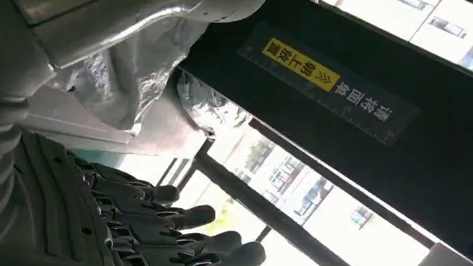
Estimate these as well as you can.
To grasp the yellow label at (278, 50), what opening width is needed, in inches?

0.9

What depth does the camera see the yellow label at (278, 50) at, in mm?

327

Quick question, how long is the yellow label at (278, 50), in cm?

9.1

